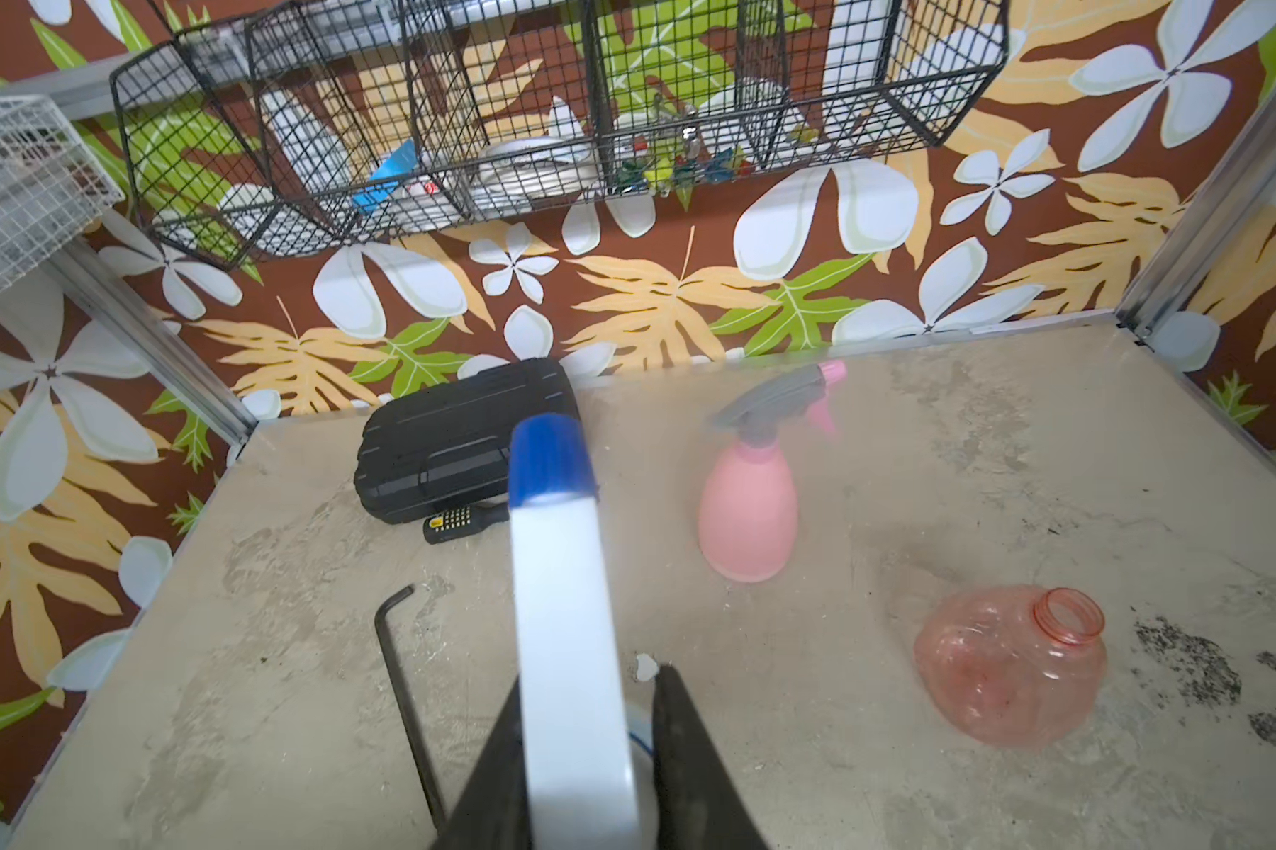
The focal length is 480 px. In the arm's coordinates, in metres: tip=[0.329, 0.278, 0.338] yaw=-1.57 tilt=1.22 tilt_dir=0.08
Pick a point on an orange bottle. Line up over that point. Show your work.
Orange bottle: pixel (1004, 661)
Going straight down, the gripper lands at: (595, 696)
Error right in the picture ~ 0.206 m
Error up in the picture ~ 0.075 m
Picture right, in the arm's axes = (cos(yaw), sin(yaw)) = (cos(-1.57), sin(-1.57)) = (0.001, -1.000)
Picture up, in the arm's axes = (-sin(yaw), cos(yaw)) = (1.000, 0.001)
Move = error right * picture right + error up * picture up = 0.206 * (0.001, -1.000) + 0.075 * (1.000, 0.001) = (0.075, -0.206) m
Target = tip + move = (0.329, 0.278) + (0.075, -0.206) = (0.404, 0.072) m
Length of the move = sqrt(0.075**2 + (-0.206)**2) = 0.219 m
Lined up before moving (within 0.02 m)? 0.219 >= 0.02, so no
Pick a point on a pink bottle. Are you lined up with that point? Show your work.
Pink bottle: pixel (748, 515)
Going straight down, the gripper lands at: (595, 696)
Error right in the picture ~ 0.074 m
Error up in the picture ~ 0.180 m
Picture right, in the arm's axes = (cos(yaw), sin(yaw)) = (cos(-1.57), sin(-1.57)) = (0.001, -1.000)
Picture up, in the arm's axes = (-sin(yaw), cos(yaw)) = (1.000, 0.001)
Move = error right * picture right + error up * picture up = 0.074 * (0.001, -1.000) + 0.180 * (1.000, 0.001) = (0.180, -0.074) m
Target = tip + move = (0.329, 0.278) + (0.180, -0.074) = (0.509, 0.204) m
Length of the move = sqrt(0.180**2 + (-0.074)**2) = 0.195 m
Lined up (within 0.02 m)? 0.195 >= 0.02, so no
